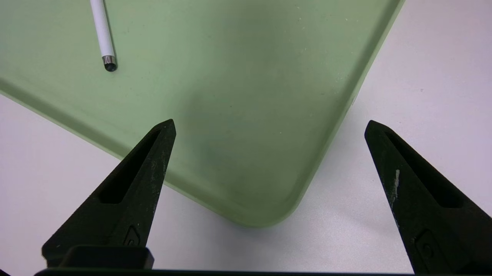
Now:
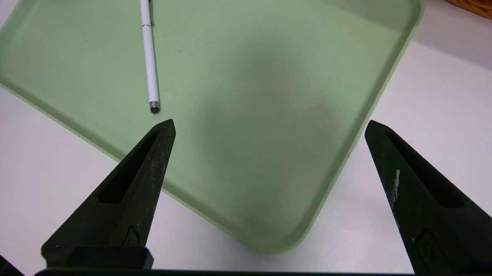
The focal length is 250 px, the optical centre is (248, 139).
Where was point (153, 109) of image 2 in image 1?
[107, 65]
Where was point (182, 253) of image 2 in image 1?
[159, 232]
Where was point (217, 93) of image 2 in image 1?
[185, 43]
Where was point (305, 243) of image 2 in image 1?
[296, 214]
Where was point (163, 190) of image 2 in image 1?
hidden
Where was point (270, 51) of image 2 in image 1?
out of view
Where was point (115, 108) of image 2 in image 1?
[62, 68]
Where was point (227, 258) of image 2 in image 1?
[210, 234]
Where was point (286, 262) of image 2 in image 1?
[275, 235]
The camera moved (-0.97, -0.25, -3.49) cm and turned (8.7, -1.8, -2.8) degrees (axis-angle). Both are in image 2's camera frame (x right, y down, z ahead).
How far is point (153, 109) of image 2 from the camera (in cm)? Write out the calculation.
In image 1: (107, 65)
Lens distortion: small
Corrected for the turn = (107, 65) rotated by (-8.7, 1.8, 2.8) degrees = (124, 99)
Parallax in x = 124 - 153 = -29 px
Pixels from centre = 124 - 248 = -124 px
Depth = (focal length × move right - pixels from centre × move ahead) / parallax = (250 × (-0.97) - (-124) × (-3.49)) / (-29) = (-242.5 - 432.76) / (-29) = -675.26 / (-29) = 23.3 cm
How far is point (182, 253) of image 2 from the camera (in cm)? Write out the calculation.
In image 1: (159, 232)
Lens distortion: small
Corrected for the turn = (159, 232) rotated by (-8.7, 1.8, 2.8) degrees = (156, 272)
Parallax in x = 156 - 182 = -26 px
Pixels from centre = 156 - 248 = -92 px
Depth = (focal length × move right - pixels from centre × move ahead) / parallax = (250 × (-0.97) - (-92) × (-3.49)) / (-26) = (-242.5 - 321.08) / (-26) = -563.58 / (-26) = 21.7 cm
